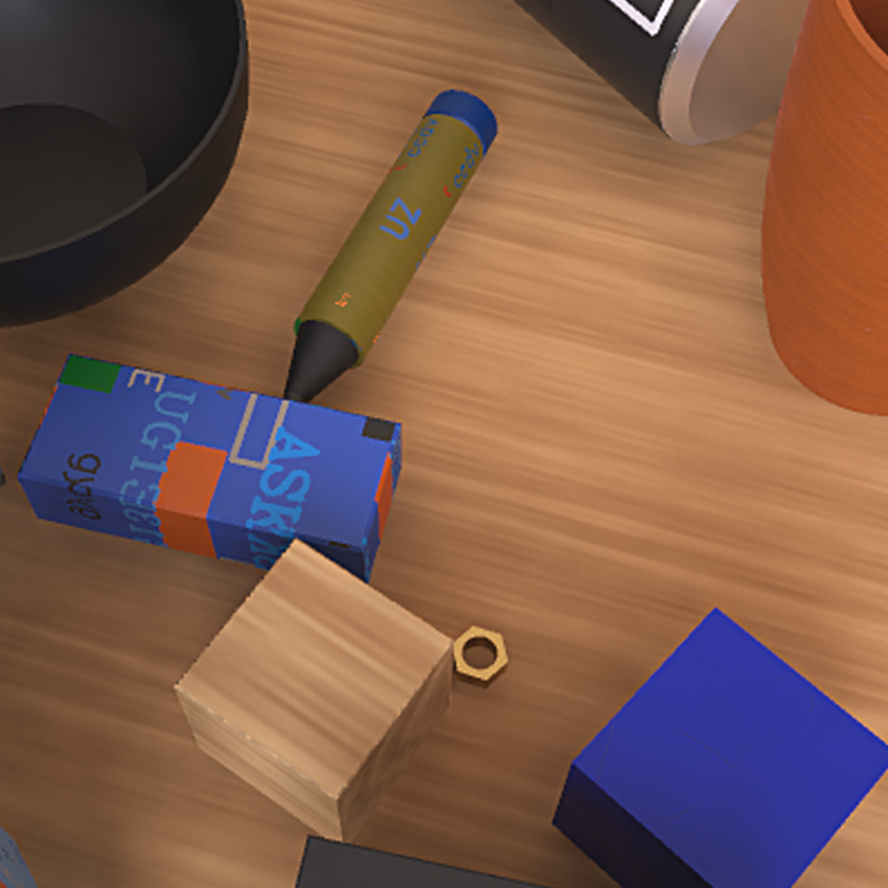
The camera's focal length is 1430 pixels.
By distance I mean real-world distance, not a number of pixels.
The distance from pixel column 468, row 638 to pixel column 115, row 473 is 7.4 centimeters.
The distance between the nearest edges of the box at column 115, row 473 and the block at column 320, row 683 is 0.6 centimeters.
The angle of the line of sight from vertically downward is 30°.
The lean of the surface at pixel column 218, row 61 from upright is 26°.
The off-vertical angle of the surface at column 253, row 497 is 90°.
